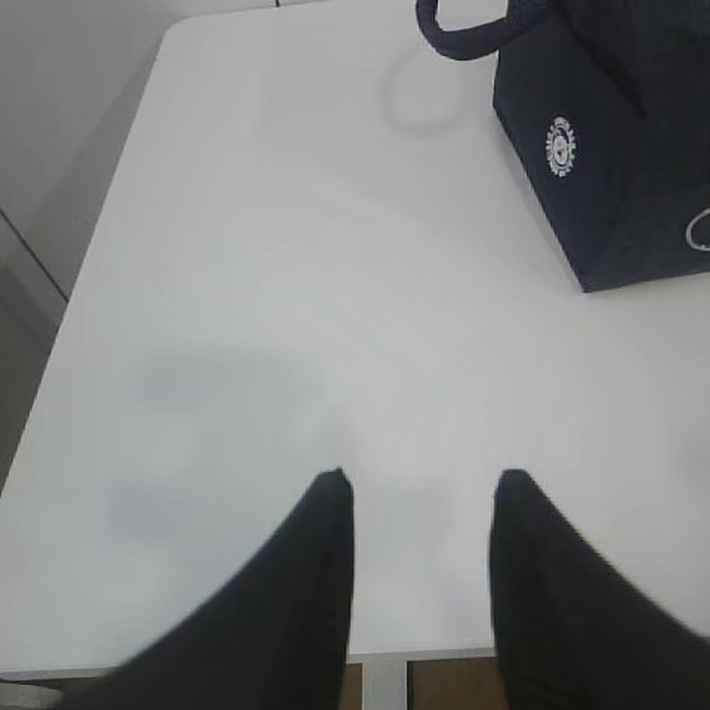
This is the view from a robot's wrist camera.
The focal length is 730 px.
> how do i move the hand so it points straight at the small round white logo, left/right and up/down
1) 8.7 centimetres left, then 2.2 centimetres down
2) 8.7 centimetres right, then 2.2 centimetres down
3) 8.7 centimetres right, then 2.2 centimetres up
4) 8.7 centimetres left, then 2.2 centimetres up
3) 8.7 centimetres right, then 2.2 centimetres up
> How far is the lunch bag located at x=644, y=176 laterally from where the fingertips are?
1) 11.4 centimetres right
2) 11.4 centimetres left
1) 11.4 centimetres right
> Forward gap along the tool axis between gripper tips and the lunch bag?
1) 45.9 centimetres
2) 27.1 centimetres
2) 27.1 centimetres
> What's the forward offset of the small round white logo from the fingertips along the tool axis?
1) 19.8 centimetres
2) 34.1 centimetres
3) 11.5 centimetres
2) 34.1 centimetres
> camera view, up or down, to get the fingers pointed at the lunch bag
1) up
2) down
1) up
